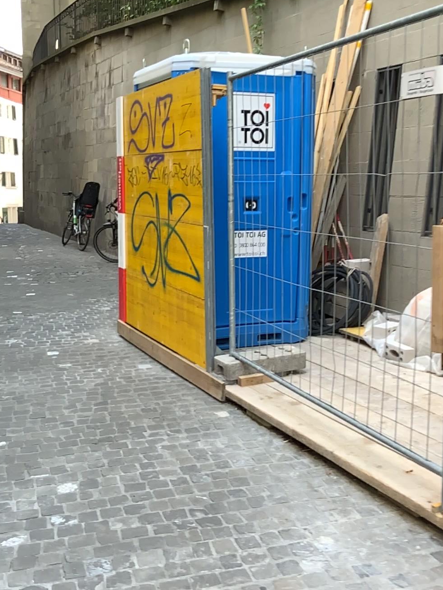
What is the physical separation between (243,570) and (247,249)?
253 cm

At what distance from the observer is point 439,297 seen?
9.10 ft

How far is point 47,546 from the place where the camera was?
2.86 metres

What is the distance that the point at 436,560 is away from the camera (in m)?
2.73

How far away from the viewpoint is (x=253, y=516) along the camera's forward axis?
10.2 feet

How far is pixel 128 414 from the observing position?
14.4ft

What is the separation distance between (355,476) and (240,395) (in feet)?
3.93

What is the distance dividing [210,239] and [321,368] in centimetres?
116

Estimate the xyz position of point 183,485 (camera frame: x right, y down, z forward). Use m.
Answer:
(-0.18, 0.91, 3.43)

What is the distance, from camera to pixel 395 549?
2.81 meters

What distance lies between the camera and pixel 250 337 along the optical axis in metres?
4.92

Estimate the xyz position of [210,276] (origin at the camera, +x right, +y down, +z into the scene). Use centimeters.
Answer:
(-8, -12, 478)

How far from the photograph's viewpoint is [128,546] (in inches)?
113

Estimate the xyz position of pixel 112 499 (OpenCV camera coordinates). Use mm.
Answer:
(-502, 939, 3282)

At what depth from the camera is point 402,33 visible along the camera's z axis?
292cm
